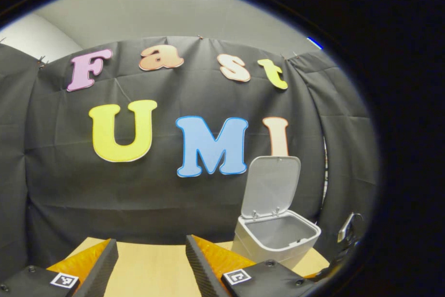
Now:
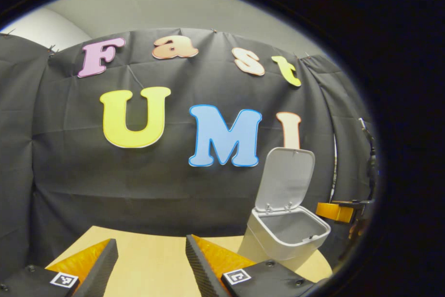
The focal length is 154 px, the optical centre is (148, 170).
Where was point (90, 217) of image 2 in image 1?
[85, 229]
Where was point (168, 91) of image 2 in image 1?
[154, 104]
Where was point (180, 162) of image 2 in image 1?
[169, 173]
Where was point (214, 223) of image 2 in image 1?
[206, 230]
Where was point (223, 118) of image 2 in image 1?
[209, 128]
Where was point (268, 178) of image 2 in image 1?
[253, 186]
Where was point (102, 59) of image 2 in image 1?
[90, 72]
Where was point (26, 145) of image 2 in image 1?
[19, 160]
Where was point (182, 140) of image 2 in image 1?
[170, 152]
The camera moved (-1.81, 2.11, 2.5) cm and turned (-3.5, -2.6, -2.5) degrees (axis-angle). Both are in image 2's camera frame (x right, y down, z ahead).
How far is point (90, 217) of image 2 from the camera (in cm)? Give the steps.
In image 1: (85, 229)
Lens distortion: too large to triangulate
Estimated depth ≈ 87.2 cm
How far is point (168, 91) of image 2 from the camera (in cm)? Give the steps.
In image 1: (154, 104)
Lens distortion: too large to triangulate
Estimated depth ≈ 68.3 cm
